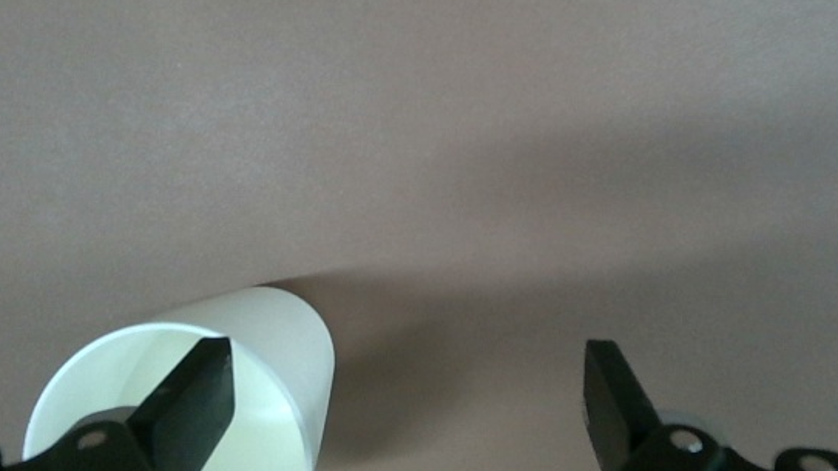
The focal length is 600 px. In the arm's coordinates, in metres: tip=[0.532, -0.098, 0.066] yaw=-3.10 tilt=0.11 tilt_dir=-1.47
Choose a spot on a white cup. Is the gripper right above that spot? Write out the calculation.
White cup: pixel (261, 465)
Spot straight below the gripper: (422, 308)
Error right in the picture ≈ -0.058 m
Error up in the picture ≈ -0.051 m
Picture right, in the arm's axes = (cos(yaw), sin(yaw)) = (cos(-3.10), sin(-3.10)) = (-0.999, -0.042)
Picture up, in the arm's axes = (-sin(yaw), cos(yaw)) = (0.042, -0.999)
Move = error right × picture right + error up × picture up = -0.058 × (-0.999, -0.042) + (-0.051) × (0.042, -0.999) = (0.056, 0.053) m
Target = tip + move = (0.532, -0.098) + (0.056, 0.053) = (0.588, -0.045) m
Length of the move = √(0.056² + 0.053²) = 0.077 m
Lined up (within 0.02 m)? 0.077 ≥ 0.02, so no
